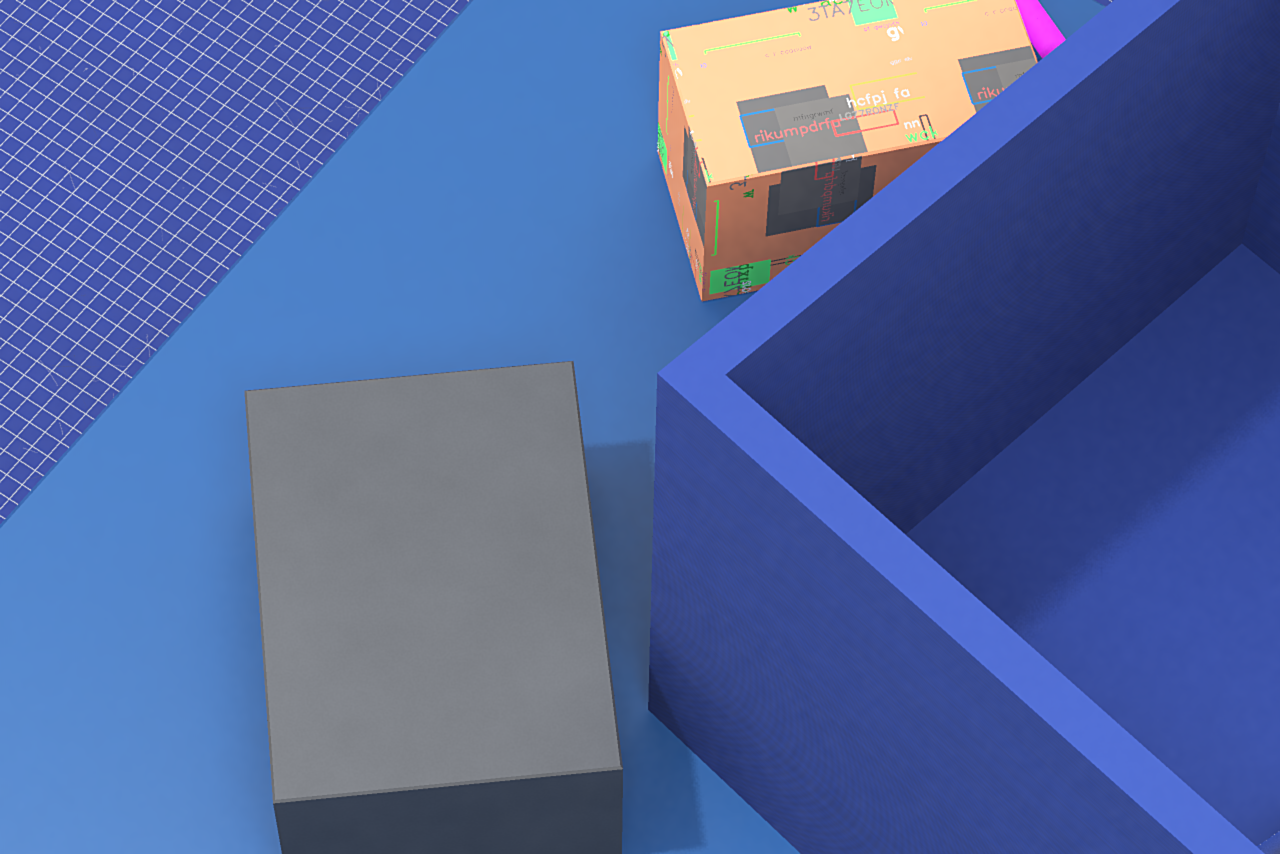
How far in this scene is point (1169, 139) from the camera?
1236 mm

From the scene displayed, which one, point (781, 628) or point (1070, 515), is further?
point (1070, 515)

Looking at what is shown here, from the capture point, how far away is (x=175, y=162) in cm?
222.8

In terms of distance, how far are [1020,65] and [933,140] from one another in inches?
1.77

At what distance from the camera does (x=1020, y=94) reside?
1.14m

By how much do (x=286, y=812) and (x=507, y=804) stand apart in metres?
0.07

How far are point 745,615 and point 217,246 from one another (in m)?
1.09

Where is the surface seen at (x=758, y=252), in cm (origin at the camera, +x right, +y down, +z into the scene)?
(4.2, -6.2, 134.0)

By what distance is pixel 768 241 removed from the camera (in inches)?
52.56

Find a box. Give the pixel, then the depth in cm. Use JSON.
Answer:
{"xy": [815, 118], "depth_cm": 130.9}

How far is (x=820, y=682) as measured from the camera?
3.745 ft

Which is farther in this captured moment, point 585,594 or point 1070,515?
point 1070,515

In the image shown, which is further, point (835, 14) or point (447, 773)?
point (835, 14)

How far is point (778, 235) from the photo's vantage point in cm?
133.3

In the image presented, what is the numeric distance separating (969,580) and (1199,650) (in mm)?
82

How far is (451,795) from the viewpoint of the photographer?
1193mm

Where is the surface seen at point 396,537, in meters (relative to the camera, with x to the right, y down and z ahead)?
(-0.079, 0.036, 1.231)

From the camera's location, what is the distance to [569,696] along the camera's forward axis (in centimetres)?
120.2
